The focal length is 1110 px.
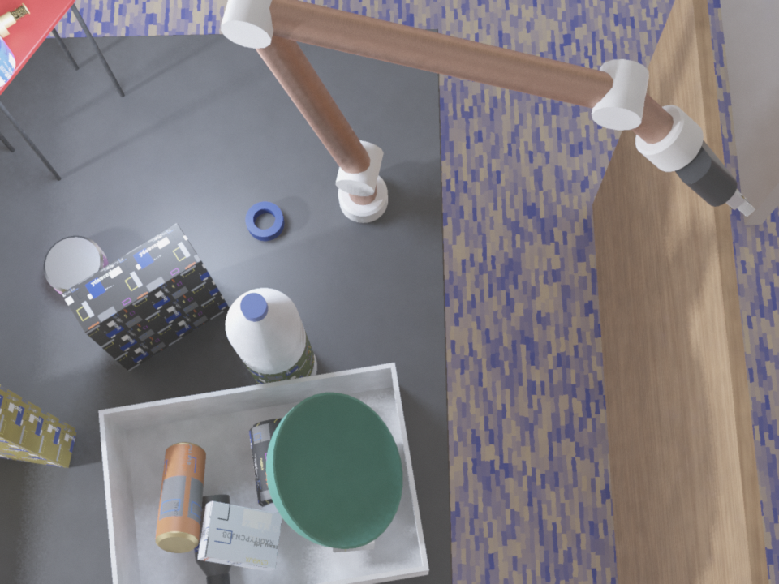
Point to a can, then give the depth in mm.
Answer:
(181,498), 1389 mm

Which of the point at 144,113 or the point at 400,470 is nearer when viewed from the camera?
the point at 400,470

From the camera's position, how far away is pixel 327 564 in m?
1.463

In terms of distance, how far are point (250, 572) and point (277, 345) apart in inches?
13.78

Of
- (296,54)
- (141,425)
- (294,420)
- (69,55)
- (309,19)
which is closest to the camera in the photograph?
(309,19)

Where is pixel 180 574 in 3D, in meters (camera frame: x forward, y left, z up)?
(1.464, 0.275, -0.372)

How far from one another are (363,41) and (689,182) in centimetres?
39.5

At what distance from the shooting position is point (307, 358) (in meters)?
1.431

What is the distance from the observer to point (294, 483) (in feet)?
4.492

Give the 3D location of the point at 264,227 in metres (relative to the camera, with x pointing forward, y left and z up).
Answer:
(1.605, 0.181, 0.093)

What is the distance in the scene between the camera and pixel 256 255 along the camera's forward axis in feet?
5.227

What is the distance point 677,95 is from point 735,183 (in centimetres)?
41.7

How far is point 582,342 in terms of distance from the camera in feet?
7.690

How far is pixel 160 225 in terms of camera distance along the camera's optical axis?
63.39 inches

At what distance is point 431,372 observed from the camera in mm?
1537

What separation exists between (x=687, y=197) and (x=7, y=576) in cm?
106.7

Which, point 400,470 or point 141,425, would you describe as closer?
point 400,470

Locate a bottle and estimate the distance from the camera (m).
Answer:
[270, 337], 1.286 m

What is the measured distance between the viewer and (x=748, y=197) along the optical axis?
7.788 ft
